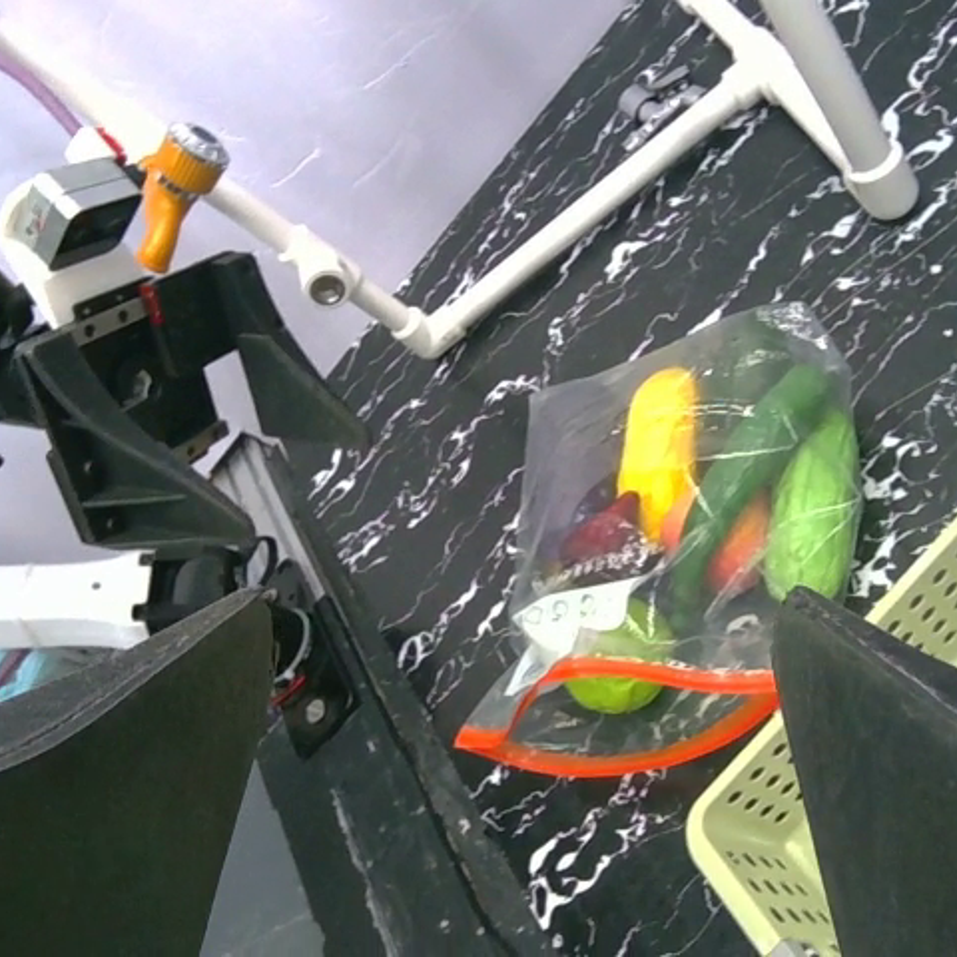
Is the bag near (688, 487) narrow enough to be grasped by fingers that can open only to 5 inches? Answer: No.
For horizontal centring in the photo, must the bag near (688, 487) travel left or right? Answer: Left.
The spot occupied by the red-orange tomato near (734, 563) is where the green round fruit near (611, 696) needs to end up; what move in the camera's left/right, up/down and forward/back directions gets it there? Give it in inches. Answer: 2.4 inches right, then 3.0 inches up, then 1.3 inches back.
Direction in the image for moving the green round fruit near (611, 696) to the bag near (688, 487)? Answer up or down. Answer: Up.
